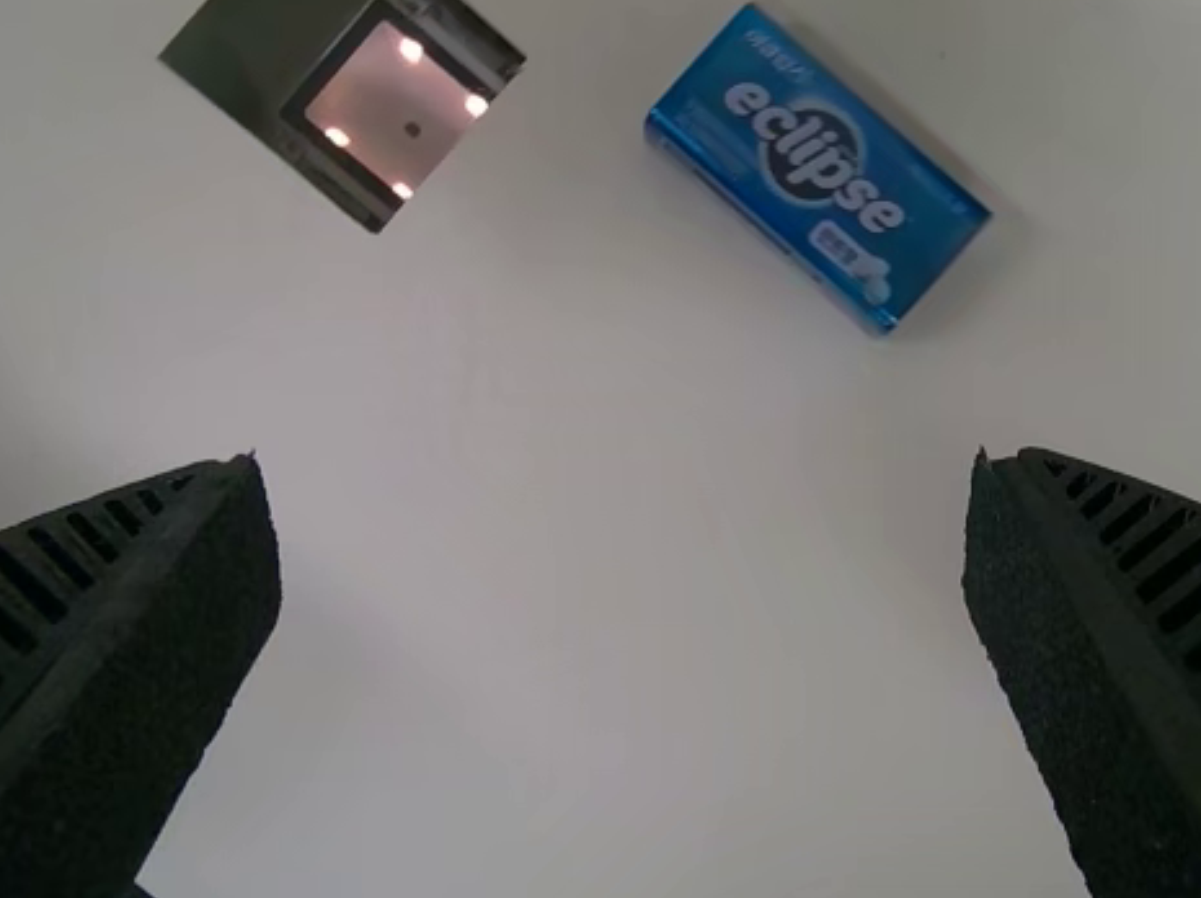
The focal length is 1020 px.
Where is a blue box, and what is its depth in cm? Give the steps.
Location: (758, 119)
Edge pixels: (692, 62), (935, 275)
Size in pixels = √((935 − 692)² + (275 − 62)²) = 323 px
Actual size ≈ 7.5 cm
Depth = focal length × actual size ÷ size in pixels = 1020 × 7.5 ÷ 323 = 23.7 cm
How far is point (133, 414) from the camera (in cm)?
24.6
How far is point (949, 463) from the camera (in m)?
0.254
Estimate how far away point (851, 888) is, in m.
0.252
